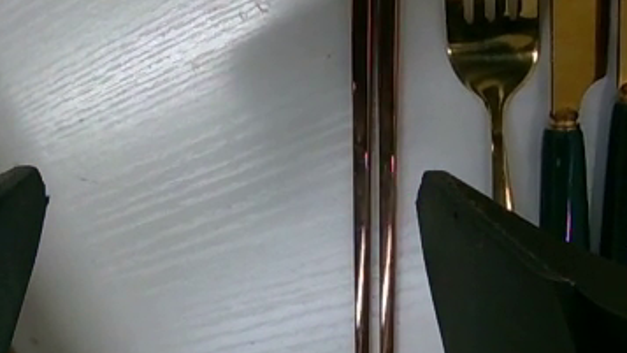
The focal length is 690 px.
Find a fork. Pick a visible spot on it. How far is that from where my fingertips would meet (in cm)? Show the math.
Where the fingertips would meet: at (227, 185), depth ≈ 14.9 cm
Fork: at (494, 53), depth ≈ 18.7 cm
Forward = object depth - fingertip depth = 18.7 - 14.9 = 3.8 cm
Right of the fingertips ≈ 7.1 cm
Down from the fingertips ≈ -3.1 cm
Total distance = √(forward² + right² + down²) = √(3.8² + 7.1² + (-3.1)²) = 8.6 cm
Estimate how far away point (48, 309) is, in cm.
25.1
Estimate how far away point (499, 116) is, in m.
0.191
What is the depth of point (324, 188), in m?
0.212
